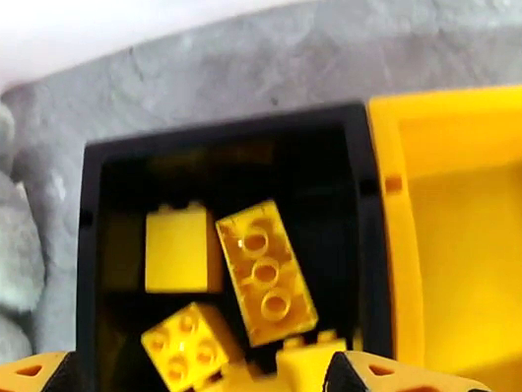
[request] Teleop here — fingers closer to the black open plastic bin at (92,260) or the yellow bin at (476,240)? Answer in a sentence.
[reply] From the fingertips, the nearer of the black open plastic bin at (92,260) and the yellow bin at (476,240) is the black open plastic bin.
